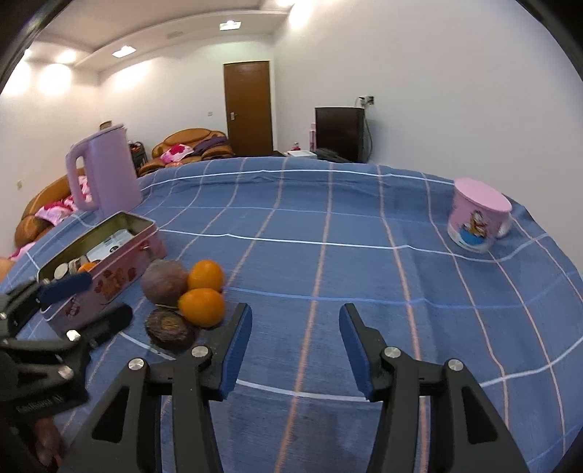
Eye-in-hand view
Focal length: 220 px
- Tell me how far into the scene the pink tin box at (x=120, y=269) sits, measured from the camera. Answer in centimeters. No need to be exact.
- Approximately 21 cm.
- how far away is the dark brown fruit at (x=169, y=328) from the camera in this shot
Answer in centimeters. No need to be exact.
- Its depth is about 15 cm.
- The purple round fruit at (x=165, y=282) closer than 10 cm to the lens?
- no
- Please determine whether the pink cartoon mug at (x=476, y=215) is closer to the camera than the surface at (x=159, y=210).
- yes
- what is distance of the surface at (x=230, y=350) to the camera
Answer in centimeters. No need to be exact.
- Roughly 8 cm from the viewpoint.
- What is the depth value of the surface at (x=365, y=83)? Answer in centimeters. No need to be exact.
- Estimated at 129 cm.
